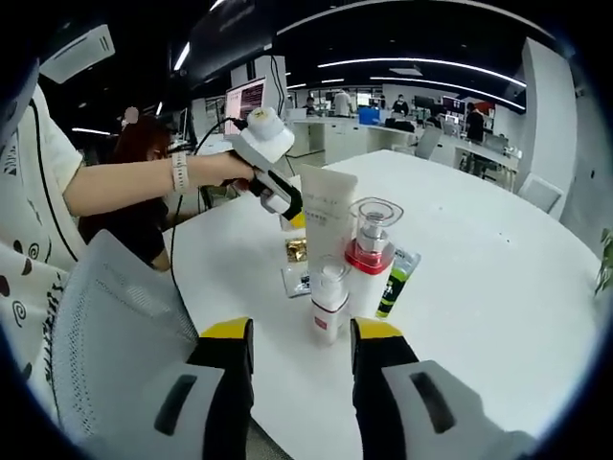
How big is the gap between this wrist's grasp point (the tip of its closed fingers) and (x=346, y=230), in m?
0.076

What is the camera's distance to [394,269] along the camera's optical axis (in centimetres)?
30.6

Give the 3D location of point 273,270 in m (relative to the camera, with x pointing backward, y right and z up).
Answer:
(-0.333, -0.051, -0.067)

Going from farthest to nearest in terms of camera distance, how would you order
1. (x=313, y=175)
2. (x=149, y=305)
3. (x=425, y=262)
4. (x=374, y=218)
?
(x=425, y=262) > (x=149, y=305) > (x=313, y=175) > (x=374, y=218)

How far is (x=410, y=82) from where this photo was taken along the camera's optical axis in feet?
12.319

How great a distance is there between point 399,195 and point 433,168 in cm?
46.8

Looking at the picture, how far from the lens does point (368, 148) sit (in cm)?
241.2

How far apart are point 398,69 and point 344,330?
19.494 ft

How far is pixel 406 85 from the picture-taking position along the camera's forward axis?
12.733ft

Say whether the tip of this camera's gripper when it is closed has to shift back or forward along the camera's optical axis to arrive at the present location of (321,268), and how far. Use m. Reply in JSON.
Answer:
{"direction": "forward", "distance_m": 0.039}

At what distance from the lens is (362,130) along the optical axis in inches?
91.79

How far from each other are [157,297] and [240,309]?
0.149 metres

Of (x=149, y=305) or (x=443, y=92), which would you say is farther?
(x=443, y=92)

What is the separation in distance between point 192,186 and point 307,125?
3607mm

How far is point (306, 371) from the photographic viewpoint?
190 mm

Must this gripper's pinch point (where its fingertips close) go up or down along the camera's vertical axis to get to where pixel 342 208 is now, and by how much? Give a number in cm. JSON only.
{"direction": "up", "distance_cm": 7.4}

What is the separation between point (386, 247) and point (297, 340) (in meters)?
0.159

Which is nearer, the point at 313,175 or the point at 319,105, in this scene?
the point at 313,175

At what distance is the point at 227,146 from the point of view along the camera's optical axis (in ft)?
2.209

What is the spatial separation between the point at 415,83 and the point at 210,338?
611.9 centimetres

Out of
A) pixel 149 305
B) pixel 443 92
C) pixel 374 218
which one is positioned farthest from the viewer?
pixel 443 92

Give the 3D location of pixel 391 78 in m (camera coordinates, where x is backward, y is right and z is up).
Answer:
(-3.890, 2.332, 4.064)

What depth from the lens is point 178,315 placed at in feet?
0.855

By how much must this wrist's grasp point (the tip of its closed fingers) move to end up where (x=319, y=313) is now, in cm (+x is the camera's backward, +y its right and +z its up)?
(-5.5, 0.4, -2.4)

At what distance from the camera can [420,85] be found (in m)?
3.649

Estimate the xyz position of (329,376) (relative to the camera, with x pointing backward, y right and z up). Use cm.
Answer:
(-18.2, 2.9, -16.2)

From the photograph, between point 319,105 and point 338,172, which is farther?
point 319,105
